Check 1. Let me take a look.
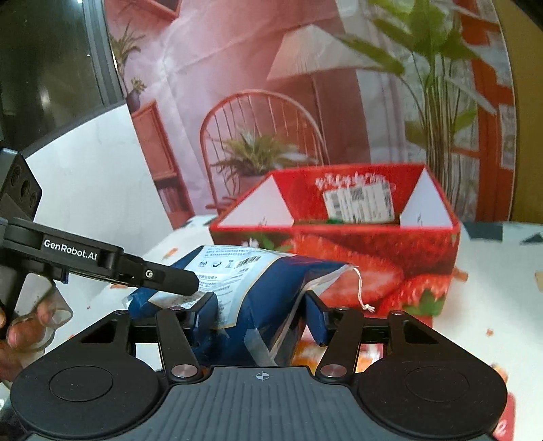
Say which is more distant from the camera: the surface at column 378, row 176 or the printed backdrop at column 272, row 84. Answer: the printed backdrop at column 272, row 84
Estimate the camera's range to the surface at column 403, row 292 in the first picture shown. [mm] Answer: 262 mm
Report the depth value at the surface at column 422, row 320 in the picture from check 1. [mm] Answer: 265 mm
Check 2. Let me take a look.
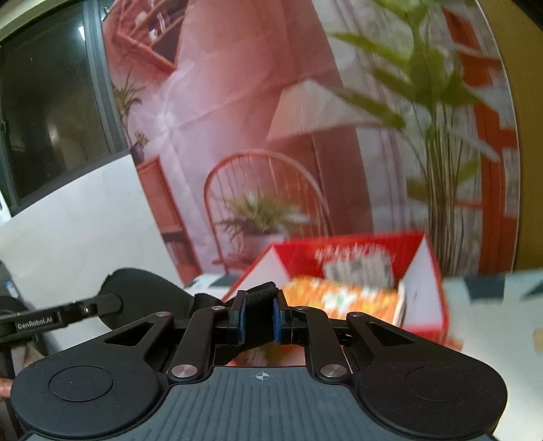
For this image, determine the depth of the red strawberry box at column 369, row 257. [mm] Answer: 441 mm
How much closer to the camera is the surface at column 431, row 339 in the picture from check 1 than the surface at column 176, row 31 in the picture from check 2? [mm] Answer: 514 mm
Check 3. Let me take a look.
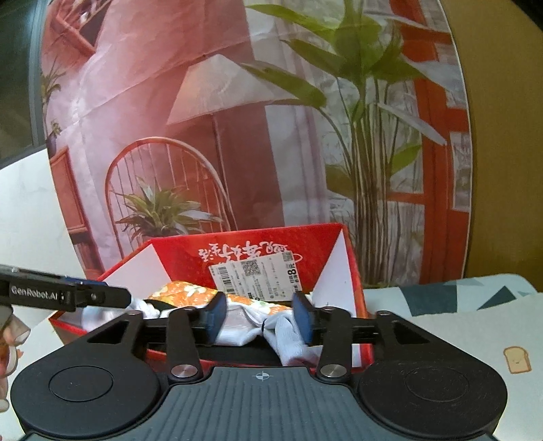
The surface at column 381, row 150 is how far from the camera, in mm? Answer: 404 mm
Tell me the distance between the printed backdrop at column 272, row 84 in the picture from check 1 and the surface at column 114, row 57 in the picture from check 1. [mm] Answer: 768 mm
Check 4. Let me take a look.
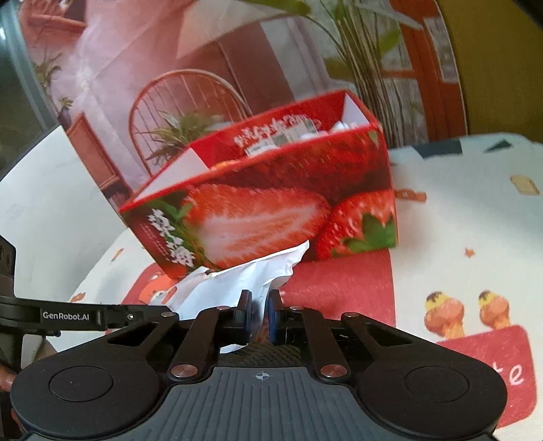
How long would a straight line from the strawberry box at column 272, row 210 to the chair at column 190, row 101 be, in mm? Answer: 516 mm
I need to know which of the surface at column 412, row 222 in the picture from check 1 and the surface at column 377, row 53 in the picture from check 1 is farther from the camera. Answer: the surface at column 377, row 53 in the picture from check 1
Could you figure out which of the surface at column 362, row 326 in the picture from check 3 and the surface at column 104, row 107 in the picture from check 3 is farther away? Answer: the surface at column 104, row 107 in the picture from check 3
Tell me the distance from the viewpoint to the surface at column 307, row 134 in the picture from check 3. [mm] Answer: 440 mm
